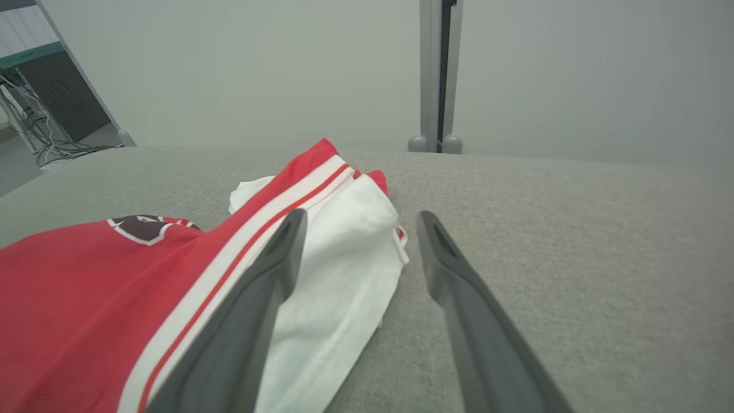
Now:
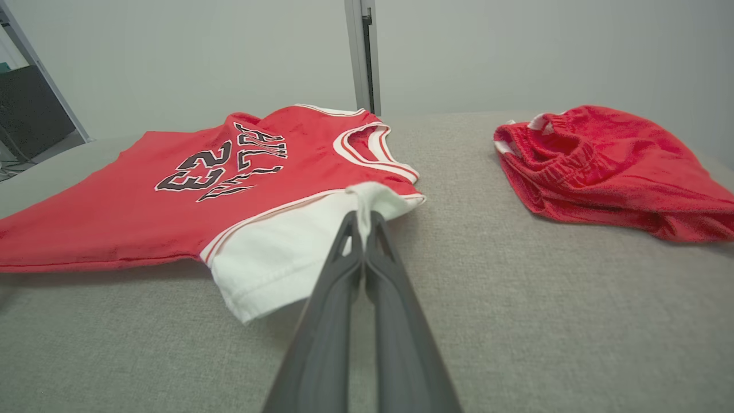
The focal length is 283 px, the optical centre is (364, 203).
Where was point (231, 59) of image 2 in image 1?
[268, 48]
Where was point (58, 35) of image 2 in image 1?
[84, 16]
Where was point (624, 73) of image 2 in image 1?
out of view
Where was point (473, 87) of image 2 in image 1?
[597, 102]
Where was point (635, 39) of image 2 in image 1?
out of view
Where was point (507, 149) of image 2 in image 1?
out of view
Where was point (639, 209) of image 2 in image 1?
out of view
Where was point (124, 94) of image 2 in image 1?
[153, 85]
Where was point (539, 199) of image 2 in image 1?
out of view
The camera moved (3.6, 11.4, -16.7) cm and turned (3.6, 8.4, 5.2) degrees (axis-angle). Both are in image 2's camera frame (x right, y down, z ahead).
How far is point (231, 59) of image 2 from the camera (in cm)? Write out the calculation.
Match in image 1: (268, 48)
Lens distortion: small
Corrected for the turn = (268, 48) rotated by (-3.6, -8.4, -5.2) degrees = (209, 72)
Parallax in x = 209 − 231 = -22 px
Pixels from centre = 209 − 364 = -155 px
Depth = (focal length × move right − pixels from centre × move ahead) ÷ parallax = (283 × 3.6 − (-155) × (-16.7)) ÷ (-22) = (1018.8 − 2588.5) ÷ (-22) = -1569.7 ÷ (-22) = 71.4 cm
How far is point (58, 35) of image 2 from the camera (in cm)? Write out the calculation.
Match in image 1: (84, 16)
Lens distortion: too large to triangulate
Depth ≈ 73.6 cm
